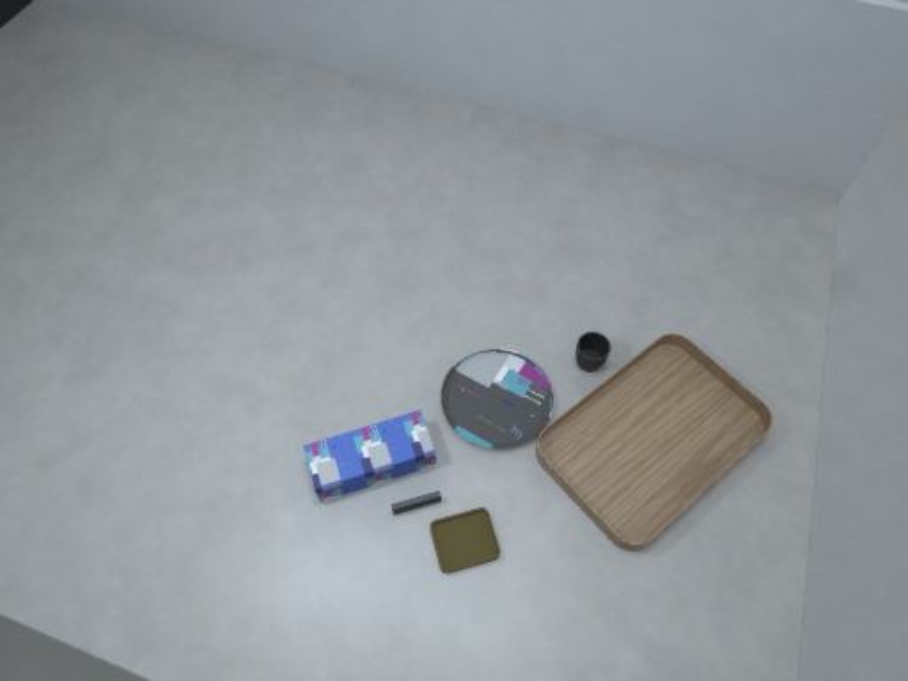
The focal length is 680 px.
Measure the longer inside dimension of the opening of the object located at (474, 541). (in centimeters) 7.8
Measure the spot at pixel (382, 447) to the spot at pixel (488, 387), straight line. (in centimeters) 20.3
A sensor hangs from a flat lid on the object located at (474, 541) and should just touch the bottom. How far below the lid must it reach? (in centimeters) 0.8
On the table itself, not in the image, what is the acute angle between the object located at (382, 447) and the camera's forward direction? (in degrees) 71
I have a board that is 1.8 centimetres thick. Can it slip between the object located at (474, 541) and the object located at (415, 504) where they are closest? Yes.
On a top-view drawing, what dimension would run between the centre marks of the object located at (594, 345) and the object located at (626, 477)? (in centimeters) 15.5
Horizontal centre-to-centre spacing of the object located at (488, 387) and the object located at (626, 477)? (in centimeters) 23.7
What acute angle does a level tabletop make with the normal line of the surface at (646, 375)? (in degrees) 90
